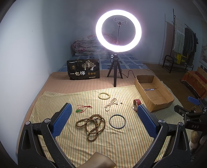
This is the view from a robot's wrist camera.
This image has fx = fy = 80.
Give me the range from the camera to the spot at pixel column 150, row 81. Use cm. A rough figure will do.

approximately 51 centimeters

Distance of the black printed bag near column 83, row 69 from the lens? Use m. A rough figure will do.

approximately 0.54 meters

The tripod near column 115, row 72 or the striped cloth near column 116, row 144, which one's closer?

the striped cloth

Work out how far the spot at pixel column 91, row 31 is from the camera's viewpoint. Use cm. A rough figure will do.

approximately 118 centimeters

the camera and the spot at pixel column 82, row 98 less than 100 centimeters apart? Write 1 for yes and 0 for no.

1

